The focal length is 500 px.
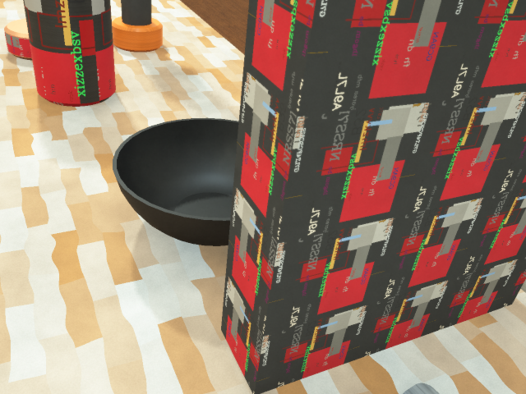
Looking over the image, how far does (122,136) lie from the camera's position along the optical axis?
524mm

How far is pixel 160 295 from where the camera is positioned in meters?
0.344

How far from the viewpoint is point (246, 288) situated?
10.63 inches

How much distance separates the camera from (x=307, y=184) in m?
0.212

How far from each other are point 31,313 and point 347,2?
0.270 meters

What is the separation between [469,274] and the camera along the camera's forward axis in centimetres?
31.9

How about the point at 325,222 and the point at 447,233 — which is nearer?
the point at 325,222

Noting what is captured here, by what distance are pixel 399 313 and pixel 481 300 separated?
7.8 cm

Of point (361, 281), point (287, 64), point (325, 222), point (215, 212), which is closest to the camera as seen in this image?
point (287, 64)

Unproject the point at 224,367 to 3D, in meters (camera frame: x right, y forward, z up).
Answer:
(-0.023, 0.302, -0.102)

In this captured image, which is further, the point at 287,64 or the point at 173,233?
the point at 173,233

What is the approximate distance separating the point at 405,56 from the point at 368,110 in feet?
0.082

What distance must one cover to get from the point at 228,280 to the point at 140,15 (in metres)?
0.554

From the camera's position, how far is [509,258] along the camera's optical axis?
0.330 meters

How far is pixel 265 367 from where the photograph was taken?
0.276m

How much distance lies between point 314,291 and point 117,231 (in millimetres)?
199

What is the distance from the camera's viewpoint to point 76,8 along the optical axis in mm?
509

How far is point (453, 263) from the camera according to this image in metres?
0.302

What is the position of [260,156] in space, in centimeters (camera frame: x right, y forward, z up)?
(-0.1, 22.6, 1.8)

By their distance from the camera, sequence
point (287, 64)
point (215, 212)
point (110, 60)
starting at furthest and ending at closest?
point (110, 60), point (215, 212), point (287, 64)

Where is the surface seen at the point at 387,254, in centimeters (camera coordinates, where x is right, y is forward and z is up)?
(6.6, 26.7, -3.1)

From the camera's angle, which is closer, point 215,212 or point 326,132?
point 326,132

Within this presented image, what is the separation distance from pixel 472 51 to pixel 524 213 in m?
0.139
